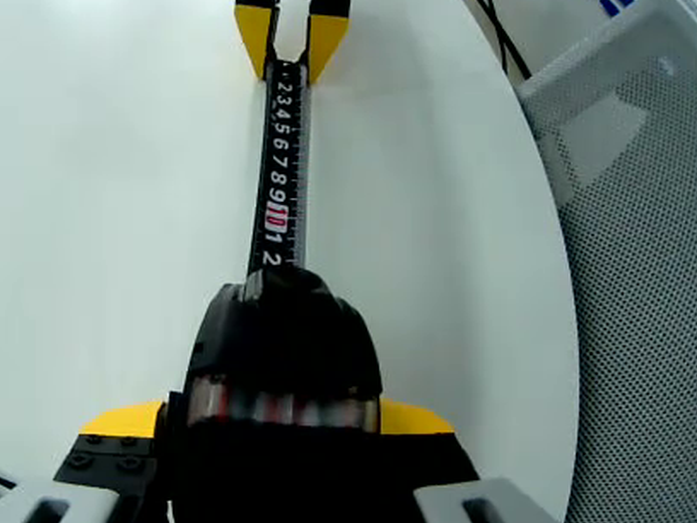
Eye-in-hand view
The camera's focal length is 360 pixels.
the blade @ (281, 182) camera distance ... 161 mm.
the tape measure @ (274, 404) camera range ... 65 mm.
the spot at (286, 31) camera range ... 214 mm.
closer one (the spot at (556, 132), the spot at (378, 258)) ... The spot at (378, 258).
the spot at (286, 132) observed depth ... 171 mm.
the spot at (333, 216) z-depth ... 172 mm.
the spot at (467, 441) depth (from camera) ... 153 mm.
